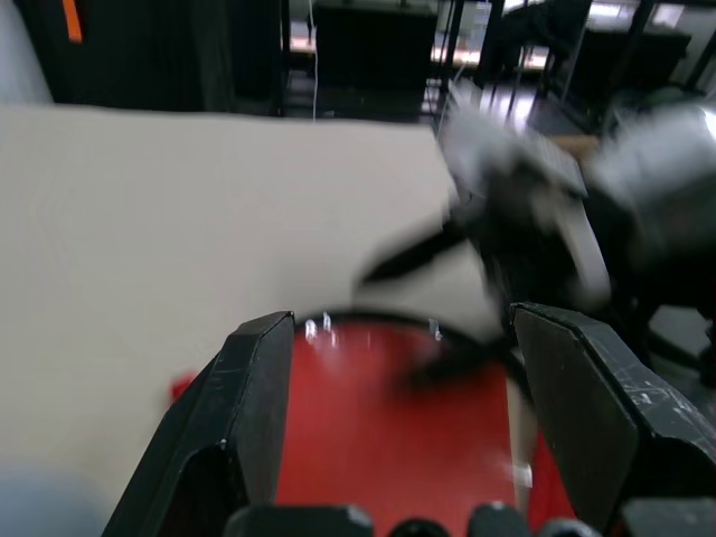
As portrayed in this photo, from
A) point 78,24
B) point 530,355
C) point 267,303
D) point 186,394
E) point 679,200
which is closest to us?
point 186,394

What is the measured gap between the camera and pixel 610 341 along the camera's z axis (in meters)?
0.076

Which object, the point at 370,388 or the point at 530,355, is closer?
the point at 530,355

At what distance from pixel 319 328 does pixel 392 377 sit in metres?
0.049

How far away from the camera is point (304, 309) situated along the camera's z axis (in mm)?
267

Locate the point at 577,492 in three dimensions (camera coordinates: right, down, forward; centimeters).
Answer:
(3.7, 3.7, 7.3)

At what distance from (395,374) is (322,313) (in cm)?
5.5

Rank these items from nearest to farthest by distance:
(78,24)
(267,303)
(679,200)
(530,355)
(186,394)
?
(186,394) < (530,355) < (679,200) < (267,303) < (78,24)

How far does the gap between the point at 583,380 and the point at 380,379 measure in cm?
16.2

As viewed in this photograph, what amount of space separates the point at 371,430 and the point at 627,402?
158mm

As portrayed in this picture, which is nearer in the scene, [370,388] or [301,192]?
[370,388]

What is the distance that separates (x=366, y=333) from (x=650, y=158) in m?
0.163

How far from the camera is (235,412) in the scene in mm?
65

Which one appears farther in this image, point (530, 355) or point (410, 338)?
point (410, 338)

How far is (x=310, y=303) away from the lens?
10.68 inches

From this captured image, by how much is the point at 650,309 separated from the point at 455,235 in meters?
0.104

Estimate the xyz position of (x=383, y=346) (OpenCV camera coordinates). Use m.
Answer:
(0.013, 0.041, 0.243)

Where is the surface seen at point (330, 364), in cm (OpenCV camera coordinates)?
(-1.5, 4.9, 23.1)

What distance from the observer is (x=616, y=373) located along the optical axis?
0.068 metres

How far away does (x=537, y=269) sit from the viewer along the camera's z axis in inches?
7.33

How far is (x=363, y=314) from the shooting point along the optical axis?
0.844 ft

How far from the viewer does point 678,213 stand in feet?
0.628

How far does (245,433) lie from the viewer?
6.6 cm
